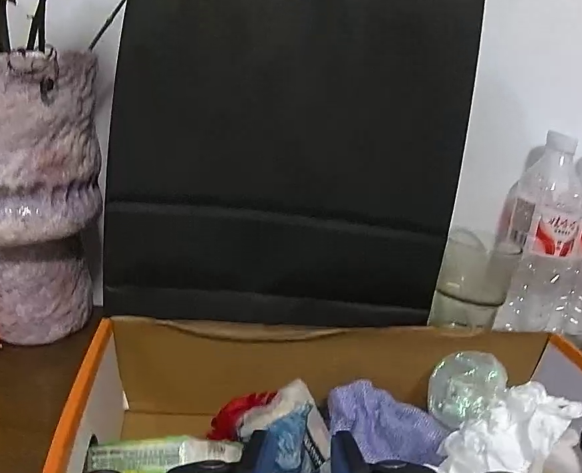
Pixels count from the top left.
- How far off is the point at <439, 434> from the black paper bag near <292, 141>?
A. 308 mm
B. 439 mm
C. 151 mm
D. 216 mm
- D. 216 mm
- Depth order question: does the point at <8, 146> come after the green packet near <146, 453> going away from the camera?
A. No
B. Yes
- B. Yes
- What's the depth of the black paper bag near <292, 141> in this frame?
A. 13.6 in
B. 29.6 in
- A. 13.6 in
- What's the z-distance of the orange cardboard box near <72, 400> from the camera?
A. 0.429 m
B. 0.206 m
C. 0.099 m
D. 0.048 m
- B. 0.206 m
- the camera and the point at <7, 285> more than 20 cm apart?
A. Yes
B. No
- A. Yes
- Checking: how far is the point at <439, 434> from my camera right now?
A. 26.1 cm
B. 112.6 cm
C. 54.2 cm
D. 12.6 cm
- A. 26.1 cm
